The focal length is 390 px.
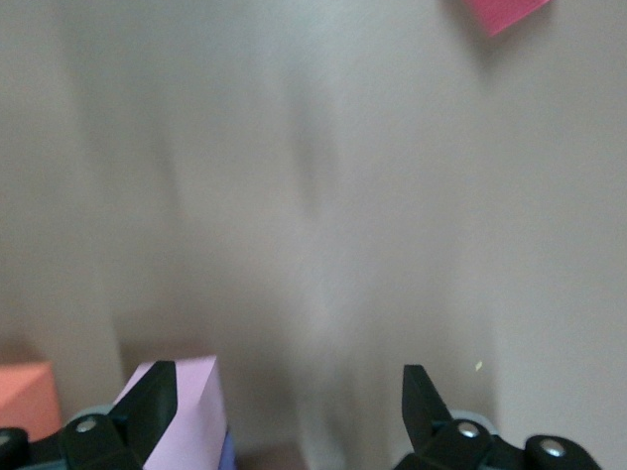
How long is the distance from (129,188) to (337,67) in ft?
0.546

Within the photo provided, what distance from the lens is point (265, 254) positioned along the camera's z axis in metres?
0.282

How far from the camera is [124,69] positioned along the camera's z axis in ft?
0.833

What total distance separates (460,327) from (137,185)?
10.45 inches

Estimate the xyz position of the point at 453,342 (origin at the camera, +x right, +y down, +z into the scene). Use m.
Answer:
(0.112, 0.086, 0.306)

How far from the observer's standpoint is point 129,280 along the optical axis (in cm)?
27.8

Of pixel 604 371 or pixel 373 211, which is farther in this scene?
pixel 604 371

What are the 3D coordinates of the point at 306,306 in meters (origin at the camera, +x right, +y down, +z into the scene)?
(-0.006, 0.055, 0.291)

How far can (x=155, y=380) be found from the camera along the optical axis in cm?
13.2

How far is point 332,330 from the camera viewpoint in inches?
11.65

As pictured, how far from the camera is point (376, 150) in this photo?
275mm

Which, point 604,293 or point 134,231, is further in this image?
point 604,293

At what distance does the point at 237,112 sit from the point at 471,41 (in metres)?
0.170

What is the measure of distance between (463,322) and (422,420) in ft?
0.653

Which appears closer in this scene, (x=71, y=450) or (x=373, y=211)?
(x=71, y=450)

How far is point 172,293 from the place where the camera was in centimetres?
28.2

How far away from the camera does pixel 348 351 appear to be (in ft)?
0.984

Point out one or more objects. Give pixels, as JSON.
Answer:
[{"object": "pink block", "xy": [184, 414]}]
